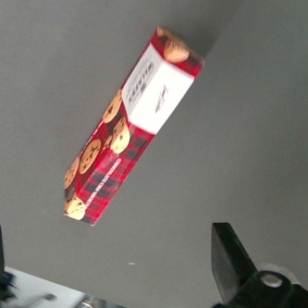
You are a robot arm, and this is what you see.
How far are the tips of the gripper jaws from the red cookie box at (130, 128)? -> 0.227m
